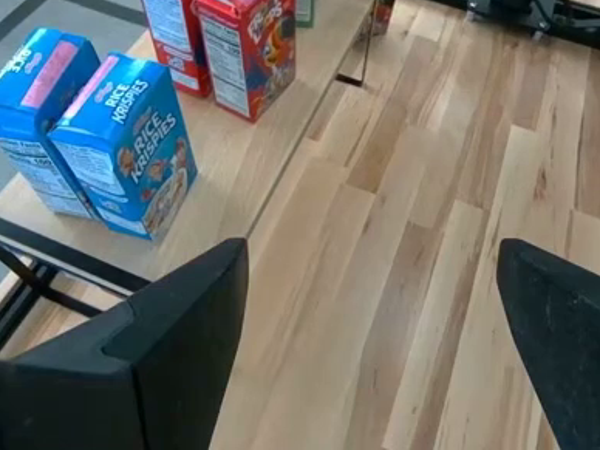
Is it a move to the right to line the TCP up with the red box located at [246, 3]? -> No.
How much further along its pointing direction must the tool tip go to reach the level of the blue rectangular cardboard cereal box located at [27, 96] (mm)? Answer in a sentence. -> The approach-axis offset between the TCP and the blue rectangular cardboard cereal box located at [27, 96] is 195 mm.
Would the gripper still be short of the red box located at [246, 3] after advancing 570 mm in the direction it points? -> No.
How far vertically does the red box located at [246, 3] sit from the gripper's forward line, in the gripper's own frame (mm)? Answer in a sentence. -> In the tool frame, the up-or-down offset from the tool line to the red box located at [246, 3] is 49 mm up.
